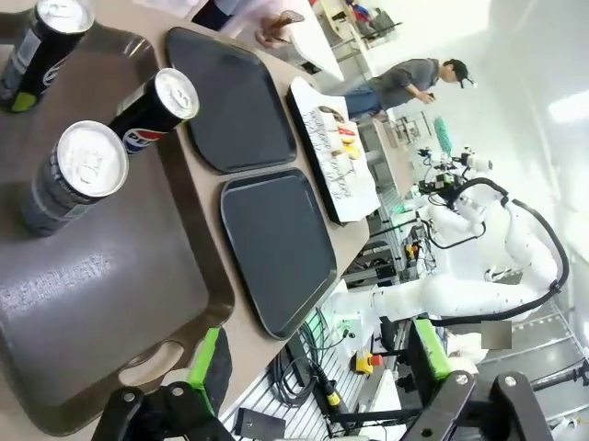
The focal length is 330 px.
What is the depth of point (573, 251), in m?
3.043
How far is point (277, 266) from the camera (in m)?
0.566
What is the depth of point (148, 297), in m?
0.324
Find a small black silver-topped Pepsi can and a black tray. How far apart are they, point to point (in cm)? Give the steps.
Small black silver-topped Pepsi can: at (85, 169), depth ~ 17.3 cm
Black tray: at (271, 215), depth ~ 58.9 cm
Gap in the image plane ~ 8.7 cm
Depth gap = 58.9 - 17.3 = 41.6 cm
Distance = sqrt(gap in the image plane**2 + depth gap**2) = sqrt(8.7**2 + 41.6**2) = 42.5 cm
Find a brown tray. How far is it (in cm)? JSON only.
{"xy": [95, 294], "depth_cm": 27.0}
